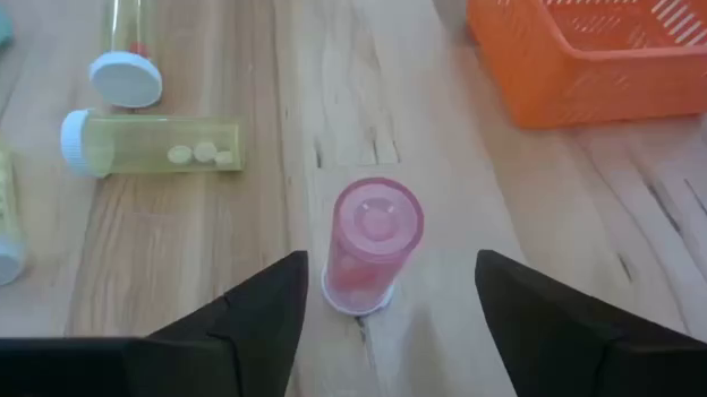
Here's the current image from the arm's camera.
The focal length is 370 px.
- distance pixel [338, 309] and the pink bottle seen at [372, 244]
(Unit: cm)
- ~5.6 centimeters
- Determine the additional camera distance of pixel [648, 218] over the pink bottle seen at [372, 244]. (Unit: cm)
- ~7.7 centimeters
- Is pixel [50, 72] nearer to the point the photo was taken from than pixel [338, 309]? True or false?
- false
